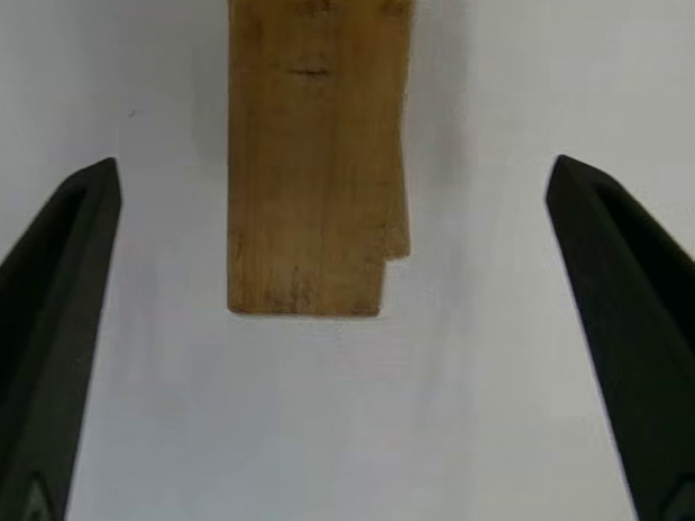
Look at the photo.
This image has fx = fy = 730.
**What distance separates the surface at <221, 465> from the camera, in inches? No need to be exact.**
10 in

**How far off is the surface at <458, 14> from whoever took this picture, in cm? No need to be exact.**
20 cm

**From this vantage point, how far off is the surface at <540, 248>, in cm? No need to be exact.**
23 cm

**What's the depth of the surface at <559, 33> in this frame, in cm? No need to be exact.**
20 cm

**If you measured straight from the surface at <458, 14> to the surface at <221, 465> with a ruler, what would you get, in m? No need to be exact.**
0.16 m

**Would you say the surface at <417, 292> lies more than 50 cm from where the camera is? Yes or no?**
No

